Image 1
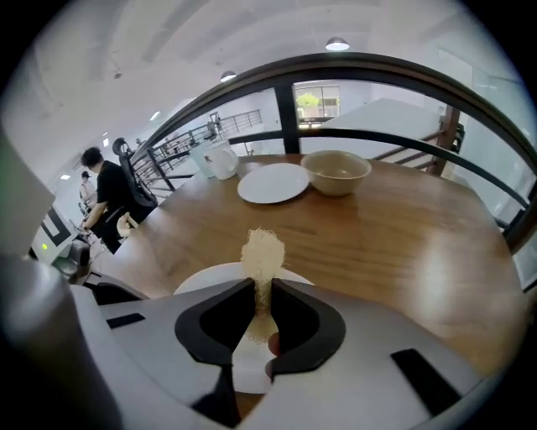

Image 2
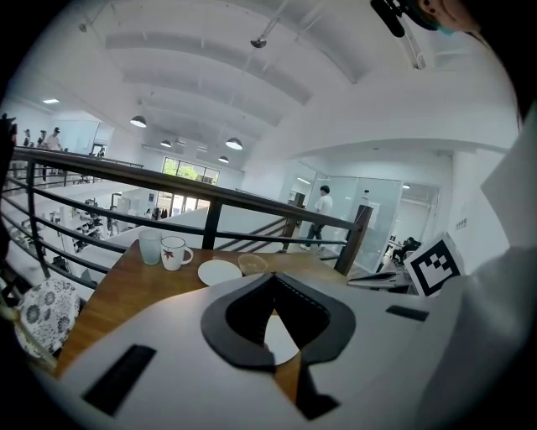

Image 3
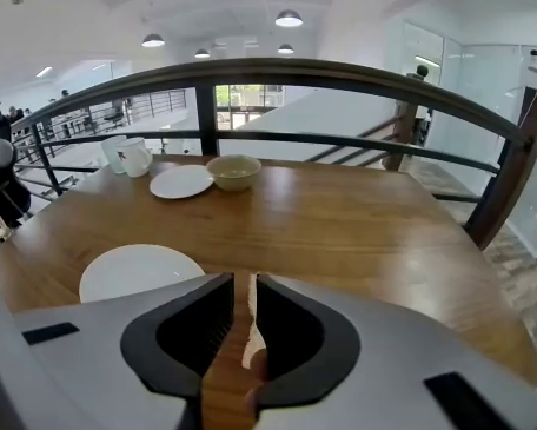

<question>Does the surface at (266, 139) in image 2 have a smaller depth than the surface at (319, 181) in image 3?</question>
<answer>no</answer>
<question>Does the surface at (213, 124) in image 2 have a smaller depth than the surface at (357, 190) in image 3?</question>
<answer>no</answer>
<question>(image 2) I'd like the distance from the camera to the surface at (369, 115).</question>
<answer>1.345m</answer>
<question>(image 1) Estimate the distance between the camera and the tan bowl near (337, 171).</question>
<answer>0.232m</answer>
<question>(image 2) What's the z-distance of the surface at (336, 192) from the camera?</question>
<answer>4.221m</answer>
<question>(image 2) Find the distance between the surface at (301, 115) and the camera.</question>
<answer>2.679m</answer>
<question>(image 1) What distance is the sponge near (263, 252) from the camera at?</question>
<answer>0.111m</answer>
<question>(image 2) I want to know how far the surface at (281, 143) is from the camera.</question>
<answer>3.284m</answer>
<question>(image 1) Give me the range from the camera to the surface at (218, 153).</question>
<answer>0.283m</answer>
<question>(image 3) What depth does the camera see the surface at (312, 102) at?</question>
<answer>1.662m</answer>
